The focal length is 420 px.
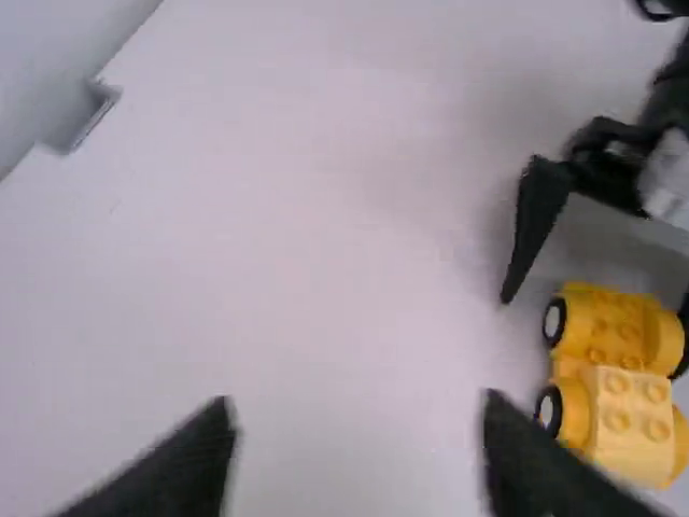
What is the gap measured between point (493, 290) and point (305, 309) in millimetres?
114

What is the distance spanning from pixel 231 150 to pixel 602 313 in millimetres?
255

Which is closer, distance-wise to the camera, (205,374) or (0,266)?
(205,374)

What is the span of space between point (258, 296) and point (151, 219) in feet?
0.312

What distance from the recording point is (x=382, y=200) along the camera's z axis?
27.8 cm

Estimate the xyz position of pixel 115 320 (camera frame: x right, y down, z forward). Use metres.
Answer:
(-0.145, 0.035, 0.254)

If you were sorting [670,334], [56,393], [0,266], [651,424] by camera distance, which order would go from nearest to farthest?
[651,424] < [670,334] < [56,393] < [0,266]

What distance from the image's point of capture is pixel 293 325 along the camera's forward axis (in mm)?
249

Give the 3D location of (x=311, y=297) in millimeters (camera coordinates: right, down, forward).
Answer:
(-25, 21, 255)

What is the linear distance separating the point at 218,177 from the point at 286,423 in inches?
6.67

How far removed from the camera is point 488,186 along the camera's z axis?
27.9cm

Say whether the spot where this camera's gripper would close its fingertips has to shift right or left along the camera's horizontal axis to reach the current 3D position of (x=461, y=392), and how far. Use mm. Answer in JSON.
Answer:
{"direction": "right", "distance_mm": 59}

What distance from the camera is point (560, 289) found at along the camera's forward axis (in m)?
0.251

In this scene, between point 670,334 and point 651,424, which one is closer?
point 651,424

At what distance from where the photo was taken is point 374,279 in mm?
257

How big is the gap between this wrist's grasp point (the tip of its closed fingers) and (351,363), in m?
0.146

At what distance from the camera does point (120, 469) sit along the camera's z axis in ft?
0.729

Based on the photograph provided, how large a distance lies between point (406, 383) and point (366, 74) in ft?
0.749

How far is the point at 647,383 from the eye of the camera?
192mm

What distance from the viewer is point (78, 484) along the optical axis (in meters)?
0.220

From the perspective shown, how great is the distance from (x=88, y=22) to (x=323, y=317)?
12.13 inches

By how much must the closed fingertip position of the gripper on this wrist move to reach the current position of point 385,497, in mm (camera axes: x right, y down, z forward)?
(16, 85, 118)

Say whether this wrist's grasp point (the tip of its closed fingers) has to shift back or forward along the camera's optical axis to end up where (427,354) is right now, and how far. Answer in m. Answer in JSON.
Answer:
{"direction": "forward", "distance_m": 0.145}

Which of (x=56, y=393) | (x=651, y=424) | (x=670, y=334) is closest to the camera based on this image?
(x=651, y=424)

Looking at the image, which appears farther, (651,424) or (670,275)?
(670,275)

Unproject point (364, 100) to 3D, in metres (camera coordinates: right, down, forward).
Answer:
(0.008, -0.120, 0.310)

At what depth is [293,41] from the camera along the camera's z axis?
1.103ft
